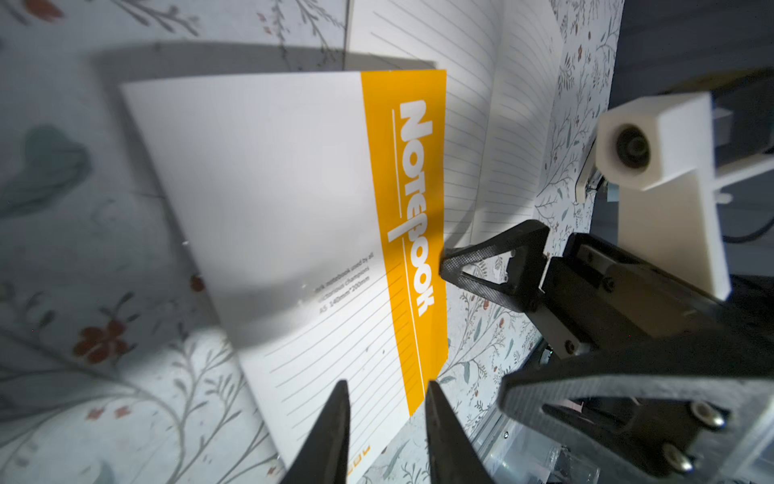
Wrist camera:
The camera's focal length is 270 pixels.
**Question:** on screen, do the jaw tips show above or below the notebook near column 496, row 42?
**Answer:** below

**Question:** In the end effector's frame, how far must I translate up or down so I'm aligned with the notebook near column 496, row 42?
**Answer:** up: 119 millimetres

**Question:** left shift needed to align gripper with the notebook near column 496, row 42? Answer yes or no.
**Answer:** no

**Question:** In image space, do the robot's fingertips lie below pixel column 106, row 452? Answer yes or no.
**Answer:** no

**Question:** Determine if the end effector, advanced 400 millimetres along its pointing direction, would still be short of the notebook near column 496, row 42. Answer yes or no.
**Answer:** no

